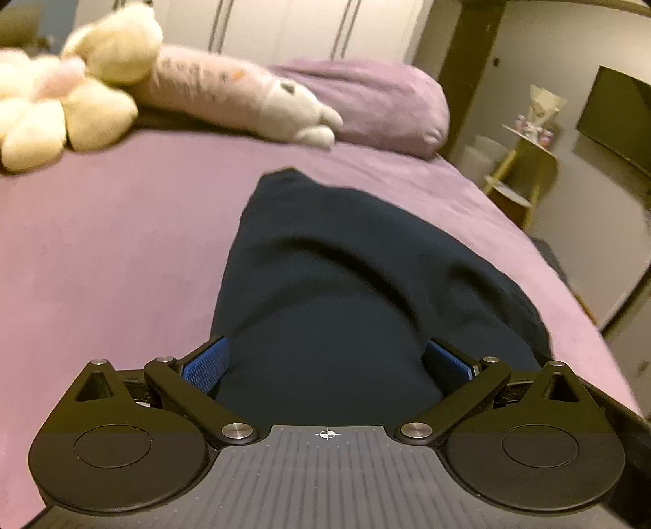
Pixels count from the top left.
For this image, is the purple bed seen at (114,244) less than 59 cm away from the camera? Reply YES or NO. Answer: YES
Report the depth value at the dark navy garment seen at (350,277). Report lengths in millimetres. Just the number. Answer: 168
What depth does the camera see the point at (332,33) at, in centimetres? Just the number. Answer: 154.8
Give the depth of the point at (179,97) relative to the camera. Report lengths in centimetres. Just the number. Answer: 48.0
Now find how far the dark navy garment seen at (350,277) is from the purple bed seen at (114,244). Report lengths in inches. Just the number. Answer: 9.7
